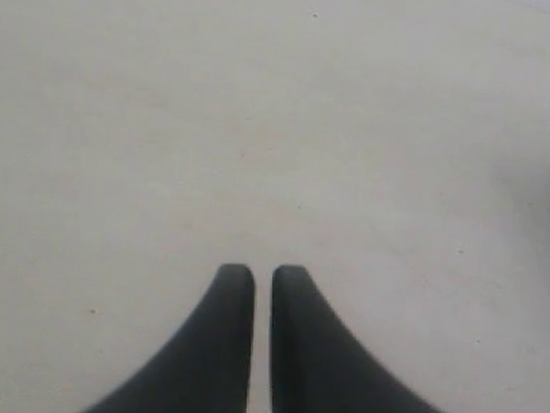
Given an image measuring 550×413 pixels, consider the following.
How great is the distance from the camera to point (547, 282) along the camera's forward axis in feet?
1.222

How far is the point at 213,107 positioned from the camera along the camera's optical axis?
0.409 meters

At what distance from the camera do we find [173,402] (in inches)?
2.84

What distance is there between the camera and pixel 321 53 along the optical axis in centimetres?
48.9

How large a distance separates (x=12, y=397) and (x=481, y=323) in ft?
0.717

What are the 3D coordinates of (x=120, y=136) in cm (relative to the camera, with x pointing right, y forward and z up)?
(-8.6, 37.0, 3.9)

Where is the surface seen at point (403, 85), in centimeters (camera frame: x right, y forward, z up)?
(9.5, 48.4, 8.9)

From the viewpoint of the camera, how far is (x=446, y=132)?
454 mm

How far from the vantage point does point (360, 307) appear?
32.7 cm

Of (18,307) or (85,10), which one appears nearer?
(18,307)

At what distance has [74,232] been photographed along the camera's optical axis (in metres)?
0.315

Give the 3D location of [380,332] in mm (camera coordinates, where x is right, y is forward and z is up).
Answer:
(50, 319, -59)

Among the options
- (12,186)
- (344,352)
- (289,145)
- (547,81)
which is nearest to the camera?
(344,352)

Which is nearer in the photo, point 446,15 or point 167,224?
point 167,224

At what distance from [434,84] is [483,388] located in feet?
0.837

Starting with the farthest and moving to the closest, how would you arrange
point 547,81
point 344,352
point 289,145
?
point 547,81 > point 289,145 > point 344,352

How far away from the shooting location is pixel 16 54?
1.307 ft

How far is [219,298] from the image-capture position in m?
0.103

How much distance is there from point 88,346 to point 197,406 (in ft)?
0.720

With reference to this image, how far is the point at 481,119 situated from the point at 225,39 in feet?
0.634

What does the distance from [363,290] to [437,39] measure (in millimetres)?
296

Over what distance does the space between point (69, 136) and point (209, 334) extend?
29.4cm

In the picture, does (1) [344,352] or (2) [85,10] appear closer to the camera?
(1) [344,352]
